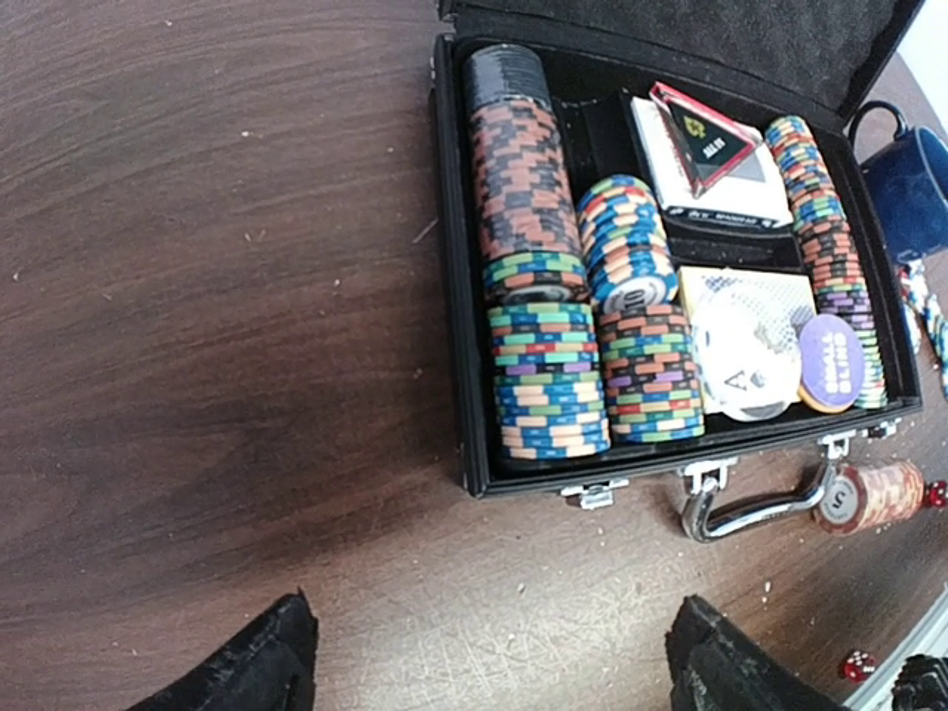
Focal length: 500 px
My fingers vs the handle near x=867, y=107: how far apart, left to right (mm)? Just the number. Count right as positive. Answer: +264
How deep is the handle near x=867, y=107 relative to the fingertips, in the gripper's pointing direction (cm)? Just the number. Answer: 24.1
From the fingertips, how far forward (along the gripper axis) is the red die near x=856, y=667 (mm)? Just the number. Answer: 58
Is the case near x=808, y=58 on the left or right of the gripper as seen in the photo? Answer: right
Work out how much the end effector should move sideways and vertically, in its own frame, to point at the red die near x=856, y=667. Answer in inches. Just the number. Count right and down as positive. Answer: [+9.1, +6.8]
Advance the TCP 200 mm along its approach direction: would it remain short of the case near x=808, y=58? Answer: yes
